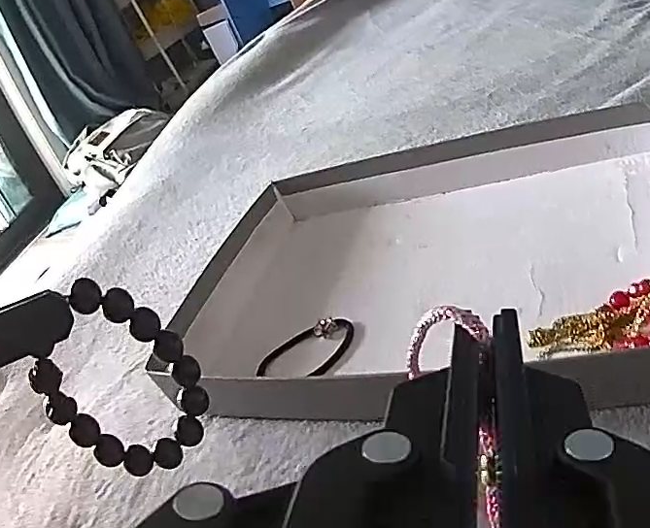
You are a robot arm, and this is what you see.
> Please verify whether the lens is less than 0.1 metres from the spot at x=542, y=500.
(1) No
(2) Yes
2
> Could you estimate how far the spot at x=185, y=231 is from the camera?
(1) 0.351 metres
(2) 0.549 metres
2
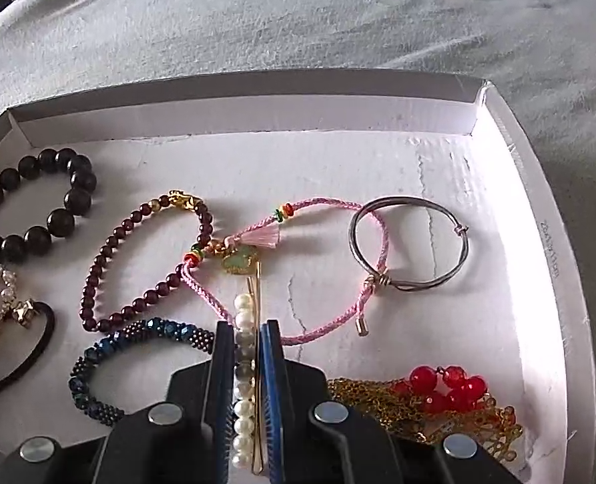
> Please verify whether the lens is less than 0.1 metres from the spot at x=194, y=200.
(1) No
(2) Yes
1
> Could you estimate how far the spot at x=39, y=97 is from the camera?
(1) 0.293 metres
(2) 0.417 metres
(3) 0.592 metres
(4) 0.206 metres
1
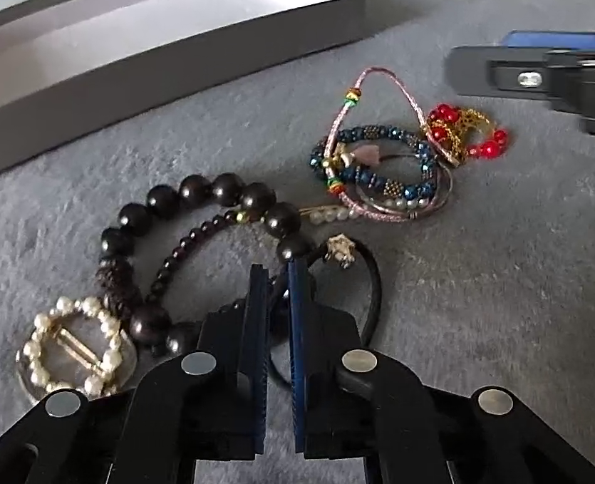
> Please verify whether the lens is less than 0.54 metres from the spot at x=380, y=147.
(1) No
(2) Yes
2
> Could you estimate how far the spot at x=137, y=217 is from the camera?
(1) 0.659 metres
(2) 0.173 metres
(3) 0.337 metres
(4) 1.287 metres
2
